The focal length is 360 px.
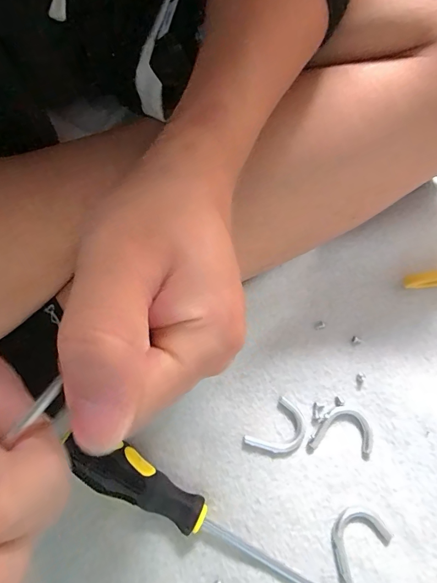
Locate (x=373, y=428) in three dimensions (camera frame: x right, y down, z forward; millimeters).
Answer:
(113, 100, 274)

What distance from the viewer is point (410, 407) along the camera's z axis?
0.28 metres

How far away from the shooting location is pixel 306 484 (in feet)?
0.86

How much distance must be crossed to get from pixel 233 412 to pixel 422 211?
0.23m

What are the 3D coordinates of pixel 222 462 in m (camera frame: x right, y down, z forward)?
(0.002, 0.125, 0.268)

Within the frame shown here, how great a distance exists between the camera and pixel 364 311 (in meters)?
0.29

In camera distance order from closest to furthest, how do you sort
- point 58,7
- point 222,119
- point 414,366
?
point 222,119
point 58,7
point 414,366

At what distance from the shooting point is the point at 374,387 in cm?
27.9

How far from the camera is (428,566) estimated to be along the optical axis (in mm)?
249

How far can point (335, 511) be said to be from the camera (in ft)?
0.85

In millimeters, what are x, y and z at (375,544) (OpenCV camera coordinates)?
(105, 170, 252)

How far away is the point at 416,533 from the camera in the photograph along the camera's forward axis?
0.840 ft

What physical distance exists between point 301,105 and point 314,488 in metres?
0.25

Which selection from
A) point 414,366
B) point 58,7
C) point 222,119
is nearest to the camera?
point 222,119

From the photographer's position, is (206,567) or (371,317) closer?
(206,567)

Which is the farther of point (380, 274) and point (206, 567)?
point (380, 274)

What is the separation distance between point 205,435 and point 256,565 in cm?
8.7

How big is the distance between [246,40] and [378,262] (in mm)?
208

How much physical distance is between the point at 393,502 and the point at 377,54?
0.947 ft

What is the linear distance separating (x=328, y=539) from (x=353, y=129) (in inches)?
10.37

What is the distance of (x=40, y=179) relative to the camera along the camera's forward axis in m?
0.23

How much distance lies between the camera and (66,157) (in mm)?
254

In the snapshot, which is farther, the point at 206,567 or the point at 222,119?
the point at 206,567
